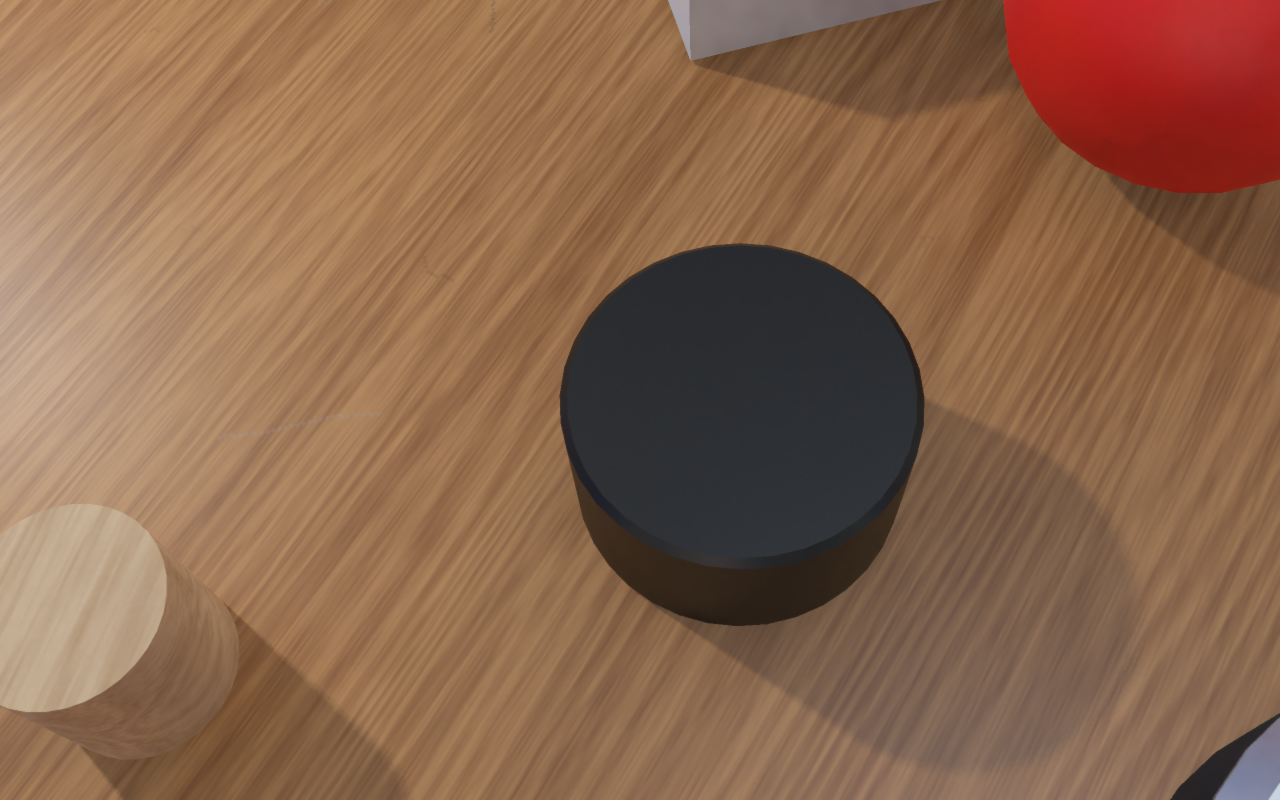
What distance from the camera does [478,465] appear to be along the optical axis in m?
0.21

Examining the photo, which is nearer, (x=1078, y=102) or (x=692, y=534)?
(x=692, y=534)

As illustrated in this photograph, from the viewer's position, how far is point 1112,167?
0.700ft

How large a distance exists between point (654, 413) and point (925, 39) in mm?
108

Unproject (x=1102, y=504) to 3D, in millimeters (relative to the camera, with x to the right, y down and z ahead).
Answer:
(72, 16, 204)

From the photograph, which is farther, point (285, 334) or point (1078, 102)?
point (285, 334)

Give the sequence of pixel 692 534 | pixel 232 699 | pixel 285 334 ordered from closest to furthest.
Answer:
pixel 692 534
pixel 232 699
pixel 285 334

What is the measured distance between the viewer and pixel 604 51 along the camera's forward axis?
25.0 cm

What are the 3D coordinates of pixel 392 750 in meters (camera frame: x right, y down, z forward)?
(-0.036, 0.052, 0.193)

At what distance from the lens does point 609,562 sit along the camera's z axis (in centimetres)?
20.0

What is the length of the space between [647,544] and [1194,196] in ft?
0.40

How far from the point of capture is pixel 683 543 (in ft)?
0.57

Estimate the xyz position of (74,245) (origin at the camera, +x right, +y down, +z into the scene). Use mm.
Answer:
(-102, -28, 236)

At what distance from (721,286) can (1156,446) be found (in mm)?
76

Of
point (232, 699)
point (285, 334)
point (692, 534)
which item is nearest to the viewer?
point (692, 534)

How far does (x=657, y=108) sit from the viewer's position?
0.24 m

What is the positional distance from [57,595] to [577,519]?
0.08 m

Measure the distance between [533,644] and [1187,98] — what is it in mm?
126

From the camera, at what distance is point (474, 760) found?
7.54 inches

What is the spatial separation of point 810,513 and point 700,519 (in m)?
0.01

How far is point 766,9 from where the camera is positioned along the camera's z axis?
24.0 cm

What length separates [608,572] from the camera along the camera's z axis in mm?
203
